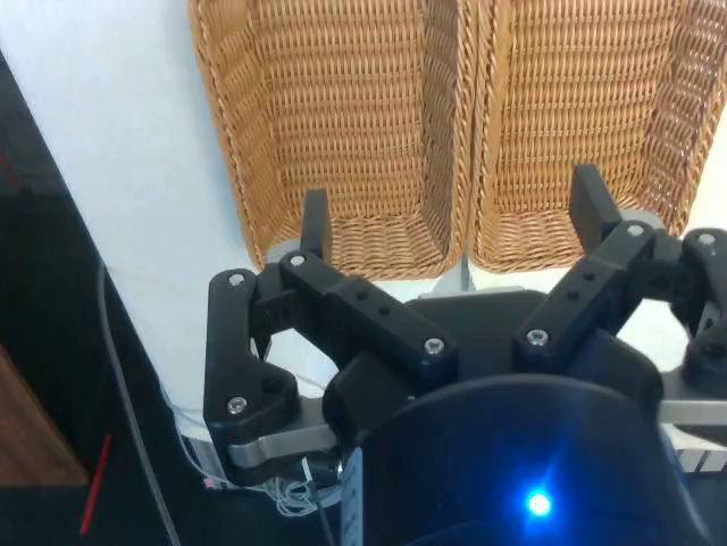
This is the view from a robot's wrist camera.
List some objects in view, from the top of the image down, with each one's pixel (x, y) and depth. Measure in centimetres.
brown wicker basket: [636, 90]; 57.4 cm
brown wicker basket: [369, 102]; 58.5 cm
brown wooden board: [33, 453]; 110.8 cm
red stick: [90, 504]; 116.9 cm

